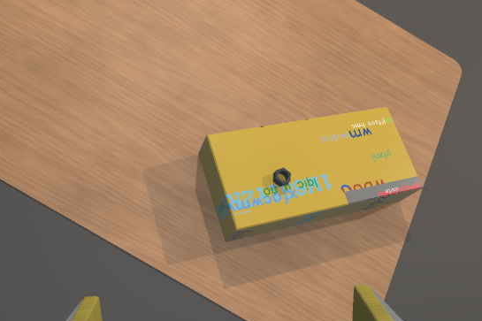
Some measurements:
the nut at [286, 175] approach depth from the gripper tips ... 13.7 cm
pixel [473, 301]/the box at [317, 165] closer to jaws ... The box at [317, 165]
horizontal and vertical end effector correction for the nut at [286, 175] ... Right 4.0 cm and up 1.7 cm
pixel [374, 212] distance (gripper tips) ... 20.2 cm
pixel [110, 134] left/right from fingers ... Left 7.2 cm
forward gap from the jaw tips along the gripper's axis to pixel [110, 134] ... 15.9 cm
